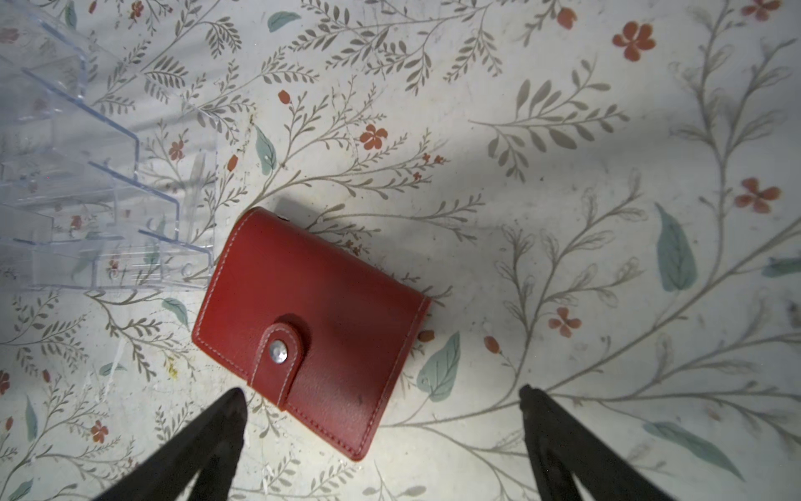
The Euclidean distance from the gripper fingertips to the card holder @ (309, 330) is 4.9 cm.
